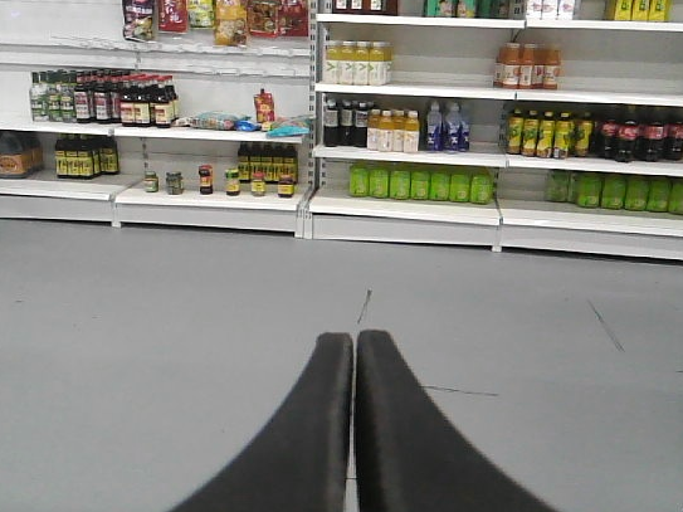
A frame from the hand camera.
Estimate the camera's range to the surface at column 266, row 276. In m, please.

It's roughly 2.499 meters from the lens.

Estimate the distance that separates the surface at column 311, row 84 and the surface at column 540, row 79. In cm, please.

They're about 107.3 centimeters apart.

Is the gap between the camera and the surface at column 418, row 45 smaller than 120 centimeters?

no

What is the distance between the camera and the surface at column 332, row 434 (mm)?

About 82 millimeters from the camera.

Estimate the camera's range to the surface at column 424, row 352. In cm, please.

Around 197.1 centimeters.

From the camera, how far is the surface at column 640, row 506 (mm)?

Its depth is about 1385 millimeters.

